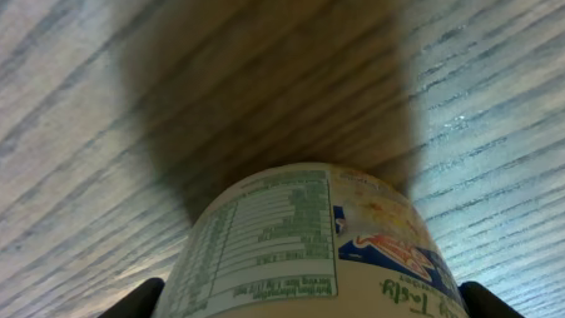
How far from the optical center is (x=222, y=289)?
69 millimetres

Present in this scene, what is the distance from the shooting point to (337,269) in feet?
0.223

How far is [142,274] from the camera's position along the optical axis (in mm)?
133

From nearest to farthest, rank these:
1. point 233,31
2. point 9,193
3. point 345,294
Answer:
point 345,294 → point 233,31 → point 9,193

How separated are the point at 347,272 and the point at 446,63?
50 mm

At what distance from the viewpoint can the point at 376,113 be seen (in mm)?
94

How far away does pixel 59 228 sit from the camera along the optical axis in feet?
0.398

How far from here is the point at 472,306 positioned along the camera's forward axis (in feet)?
0.261

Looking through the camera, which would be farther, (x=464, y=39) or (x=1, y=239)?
(x=1, y=239)

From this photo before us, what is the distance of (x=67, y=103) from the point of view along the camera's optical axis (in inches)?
3.80

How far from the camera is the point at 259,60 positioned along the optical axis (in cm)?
8.8

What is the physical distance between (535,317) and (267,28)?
5.56 inches

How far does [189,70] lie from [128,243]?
2.39 inches

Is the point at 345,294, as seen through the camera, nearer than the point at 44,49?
Yes

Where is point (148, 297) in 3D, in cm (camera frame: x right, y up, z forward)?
(-2.7, -2.8, 8.6)

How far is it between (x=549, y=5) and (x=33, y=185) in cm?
12.9

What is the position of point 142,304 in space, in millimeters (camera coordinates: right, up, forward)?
(-27, -29, 83)

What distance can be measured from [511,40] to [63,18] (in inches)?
3.64

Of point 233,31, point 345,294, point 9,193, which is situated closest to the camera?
point 345,294

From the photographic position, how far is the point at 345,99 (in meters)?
0.092

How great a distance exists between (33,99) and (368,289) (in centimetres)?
8.4

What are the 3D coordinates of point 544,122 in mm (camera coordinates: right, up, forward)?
(64, 9, 93)

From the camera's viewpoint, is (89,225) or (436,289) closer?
(436,289)
